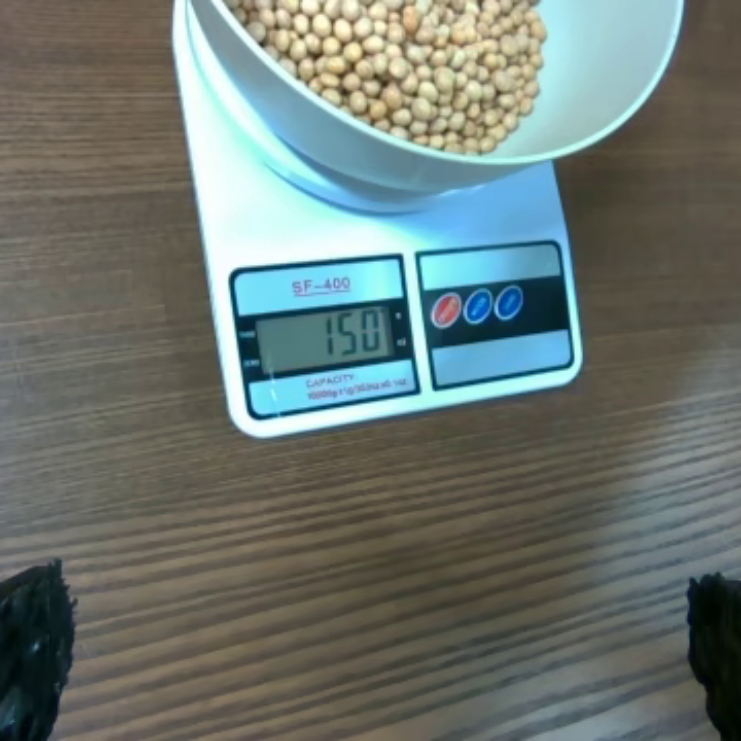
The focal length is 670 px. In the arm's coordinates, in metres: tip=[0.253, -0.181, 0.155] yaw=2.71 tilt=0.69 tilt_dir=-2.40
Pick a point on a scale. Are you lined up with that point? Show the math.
Scale: at (398, 305)
Spot straight below the gripper: (260, 532)
Error right in the picture: about 0.047 m
Error up in the picture: about 0.088 m
Picture right, in the arm's axes = (cos(yaw), sin(yaw)) = (cos(2.71), sin(2.71)) = (-0.908, 0.418)
Picture up, in the arm's axes = (-sin(yaw), cos(yaw)) = (-0.418, -0.908)
Move = error right * picture right + error up * picture up = 0.047 * (-0.908, 0.418) + 0.088 * (-0.418, -0.908) = (-0.079, -0.060) m
Goal = tip + move = (0.253, -0.181) + (-0.079, -0.060) = (0.174, -0.241) m
Distance to move = sqrt((-0.079)^2 + (-0.060)^2) = 0.099 m
Lined up (within 0.02 m)? 0.099 >= 0.02, so no
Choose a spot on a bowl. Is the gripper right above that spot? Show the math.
Bowl: at (608, 48)
Spot straight below the gripper: (260, 532)
Error right in the picture: about 0.106 m
Error up in the picture: about 0.173 m
Picture right, in the arm's axes = (cos(yaw), sin(yaw)) = (cos(2.71), sin(2.71)) = (-0.908, 0.418)
Picture up, in the arm's axes = (-sin(yaw), cos(yaw)) = (-0.418, -0.908)
Move = error right * picture right + error up * picture up = 0.106 * (-0.908, 0.418) + 0.173 * (-0.418, -0.908) = (-0.169, -0.113) m
Goal = tip + move = (0.253, -0.181) + (-0.169, -0.113) = (0.084, -0.294) m
Distance to move = sqrt((-0.169)^2 + (-0.113)^2) = 0.203 m
Lined up (within 0.02 m)? 0.203 >= 0.02, so no
